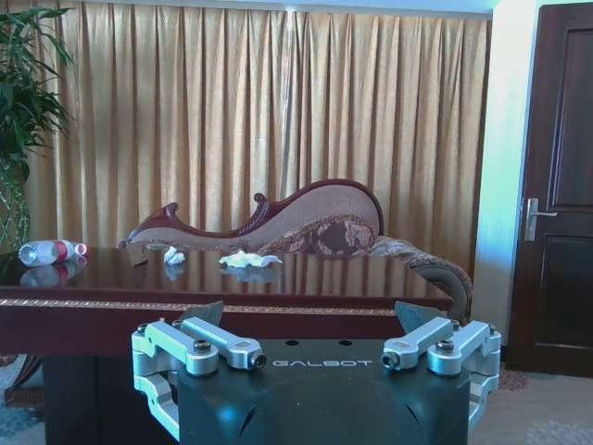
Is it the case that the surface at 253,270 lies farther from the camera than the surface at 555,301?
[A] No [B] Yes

[A] No

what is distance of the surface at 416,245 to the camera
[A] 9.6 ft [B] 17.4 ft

[A] 9.6 ft

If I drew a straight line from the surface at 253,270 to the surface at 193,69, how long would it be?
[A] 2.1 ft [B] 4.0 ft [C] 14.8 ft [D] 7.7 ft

[D] 7.7 ft

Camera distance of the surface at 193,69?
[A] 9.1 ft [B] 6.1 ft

[A] 9.1 ft

